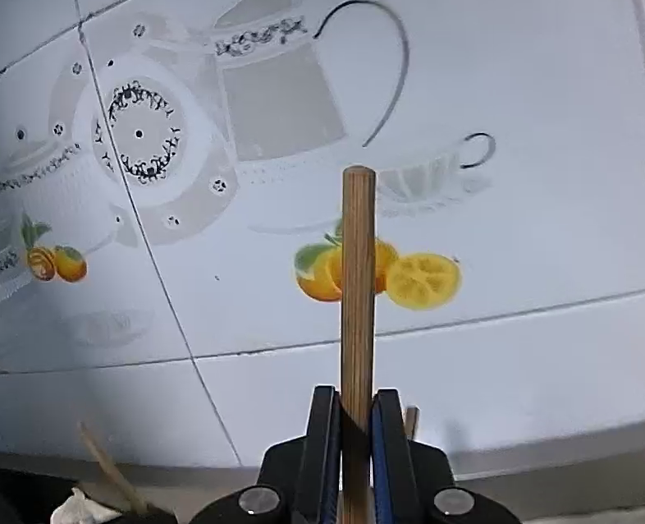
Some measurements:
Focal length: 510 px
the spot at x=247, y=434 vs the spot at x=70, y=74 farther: the spot at x=247, y=434
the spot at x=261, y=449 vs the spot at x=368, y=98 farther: the spot at x=261, y=449
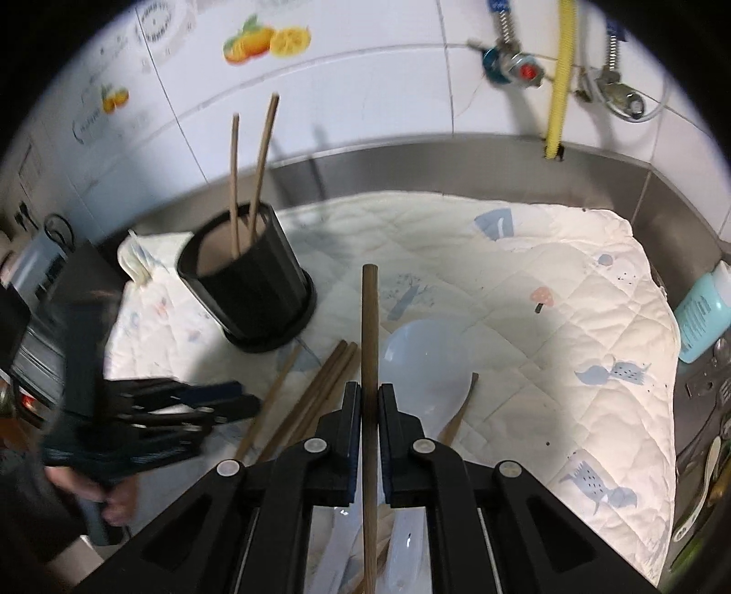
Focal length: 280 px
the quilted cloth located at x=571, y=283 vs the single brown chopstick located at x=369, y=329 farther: the quilted cloth
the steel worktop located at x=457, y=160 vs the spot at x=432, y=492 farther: the steel worktop located at x=457, y=160
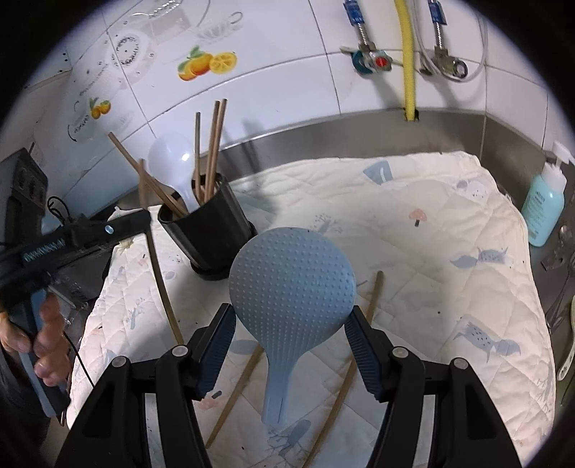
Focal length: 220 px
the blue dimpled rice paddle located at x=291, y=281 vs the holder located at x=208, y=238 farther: the holder
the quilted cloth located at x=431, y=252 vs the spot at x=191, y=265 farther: the spot at x=191, y=265
